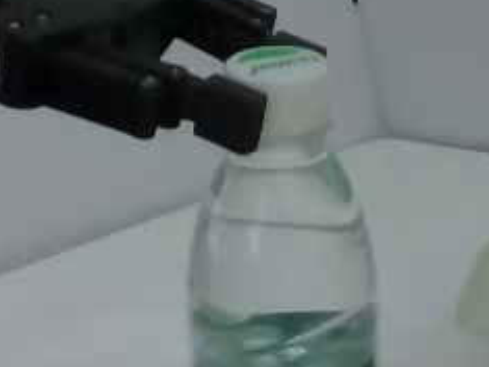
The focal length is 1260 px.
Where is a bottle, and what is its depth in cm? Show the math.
Pixel: (284, 259)
Endpoints: (192, 322), (373, 322)
Span in pixels = 373 - 192 = 181 px
True span ≈ 5.6 cm
Depth = focal length × true span / span in pixels = 1260 × 5.6 / 181 = 39.0 cm
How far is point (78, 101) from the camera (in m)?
0.374
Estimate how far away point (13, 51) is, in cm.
36.3
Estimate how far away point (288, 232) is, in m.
0.381
